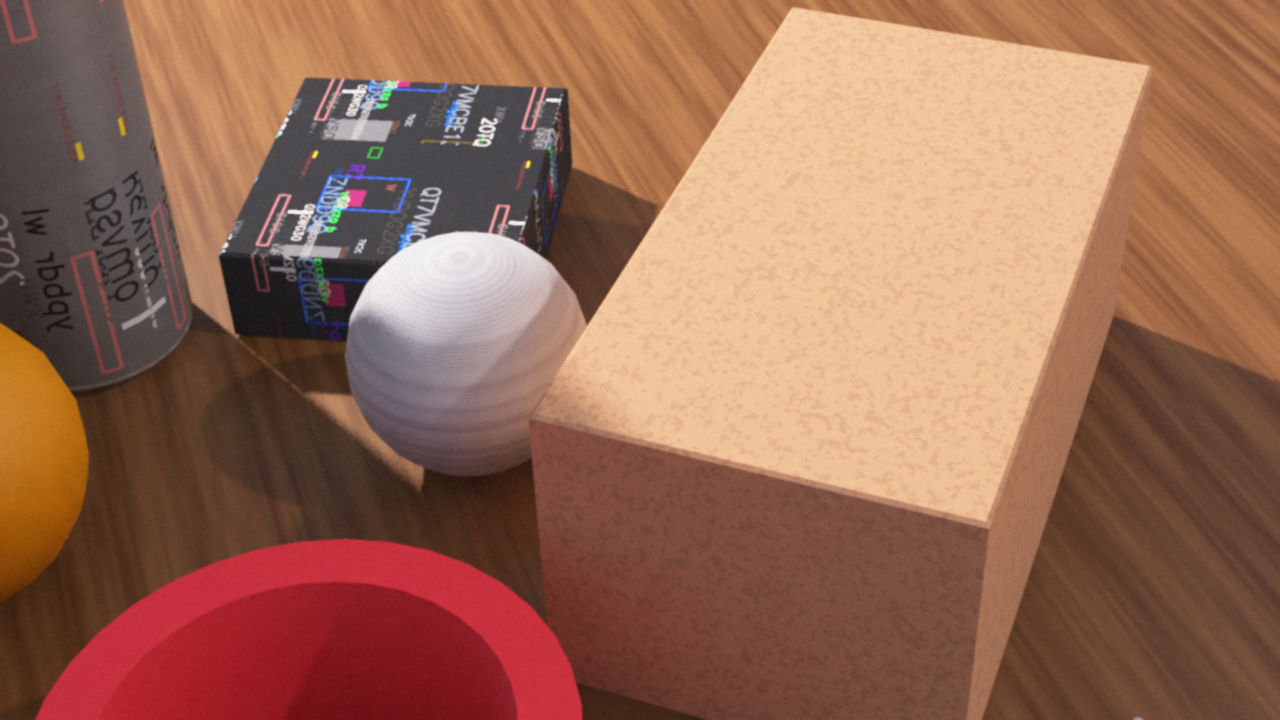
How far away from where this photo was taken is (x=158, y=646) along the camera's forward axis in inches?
14.33

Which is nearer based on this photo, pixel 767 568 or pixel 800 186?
pixel 767 568

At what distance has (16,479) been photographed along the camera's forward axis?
40.5 centimetres

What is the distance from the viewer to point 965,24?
24.36 inches

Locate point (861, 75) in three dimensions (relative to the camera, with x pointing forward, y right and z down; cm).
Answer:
(45.7, 5.2, -6.6)

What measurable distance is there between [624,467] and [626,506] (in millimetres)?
10

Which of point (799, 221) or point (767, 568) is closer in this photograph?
point (767, 568)

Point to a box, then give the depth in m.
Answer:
(387, 191), 0.511 m

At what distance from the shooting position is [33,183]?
449mm

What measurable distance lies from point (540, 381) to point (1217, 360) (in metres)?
0.175

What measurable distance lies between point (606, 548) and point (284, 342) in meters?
0.155

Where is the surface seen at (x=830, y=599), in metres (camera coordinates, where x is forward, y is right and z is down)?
(0.370, 0.036, 0.045)

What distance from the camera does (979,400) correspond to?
0.368 metres

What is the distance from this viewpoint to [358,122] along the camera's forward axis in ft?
1.761

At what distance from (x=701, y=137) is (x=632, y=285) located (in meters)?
0.184

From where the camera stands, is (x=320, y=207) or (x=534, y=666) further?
(x=320, y=207)

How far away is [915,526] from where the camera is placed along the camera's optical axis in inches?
13.76

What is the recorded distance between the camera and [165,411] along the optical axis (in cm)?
48.8
